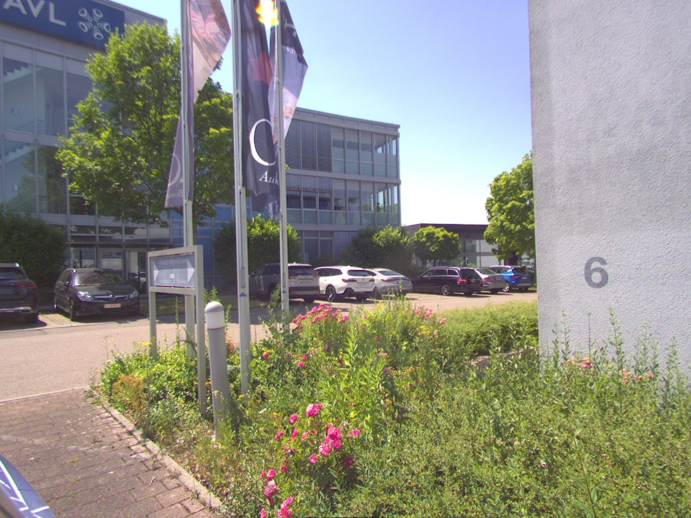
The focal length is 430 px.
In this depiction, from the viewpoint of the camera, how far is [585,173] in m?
5.64

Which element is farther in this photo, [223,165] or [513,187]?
[513,187]

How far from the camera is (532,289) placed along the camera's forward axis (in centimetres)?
2720

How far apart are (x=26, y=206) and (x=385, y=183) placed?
859 inches

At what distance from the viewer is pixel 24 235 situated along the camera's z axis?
53.5 feet

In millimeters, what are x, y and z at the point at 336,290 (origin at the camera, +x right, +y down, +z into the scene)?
(-377, 1268, 18038)

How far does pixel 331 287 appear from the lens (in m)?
18.4

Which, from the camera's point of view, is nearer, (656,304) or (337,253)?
(656,304)

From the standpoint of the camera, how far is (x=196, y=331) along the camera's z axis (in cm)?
1077

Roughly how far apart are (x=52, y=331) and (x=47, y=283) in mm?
7791

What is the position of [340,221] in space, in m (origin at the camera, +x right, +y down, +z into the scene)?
(-0.34, -2.62, 30.58)

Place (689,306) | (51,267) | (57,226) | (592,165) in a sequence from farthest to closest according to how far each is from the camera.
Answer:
1. (57,226)
2. (51,267)
3. (592,165)
4. (689,306)

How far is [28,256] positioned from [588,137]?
1846 centimetres

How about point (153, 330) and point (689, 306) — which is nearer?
point (689, 306)

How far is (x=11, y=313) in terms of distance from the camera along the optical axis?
432 inches

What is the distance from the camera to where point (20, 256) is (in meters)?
16.0

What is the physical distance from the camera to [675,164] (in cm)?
489

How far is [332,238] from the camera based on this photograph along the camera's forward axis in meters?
30.0

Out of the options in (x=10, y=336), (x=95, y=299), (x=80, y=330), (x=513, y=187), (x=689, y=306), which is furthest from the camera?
(x=513, y=187)

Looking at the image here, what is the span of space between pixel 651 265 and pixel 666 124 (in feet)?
5.23

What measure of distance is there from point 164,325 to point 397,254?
1765cm

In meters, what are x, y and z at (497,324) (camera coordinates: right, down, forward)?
(3.23, 1.35, 9.14)

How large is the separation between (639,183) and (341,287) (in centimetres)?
1339
